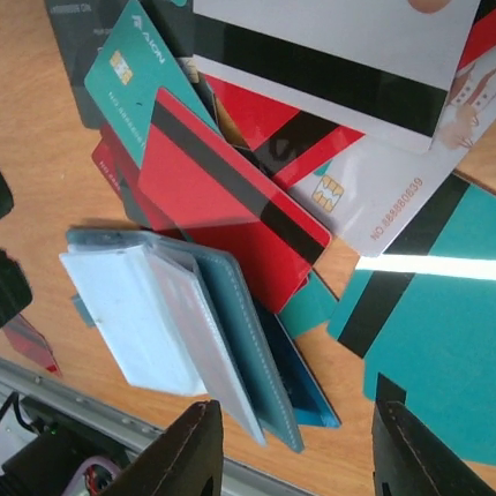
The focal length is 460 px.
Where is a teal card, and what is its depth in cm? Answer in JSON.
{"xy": [134, 65], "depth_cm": 16.8}
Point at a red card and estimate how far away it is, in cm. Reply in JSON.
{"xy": [219, 198], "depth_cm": 17.6}
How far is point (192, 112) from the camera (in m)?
0.163
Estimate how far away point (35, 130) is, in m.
0.239
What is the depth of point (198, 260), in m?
0.179
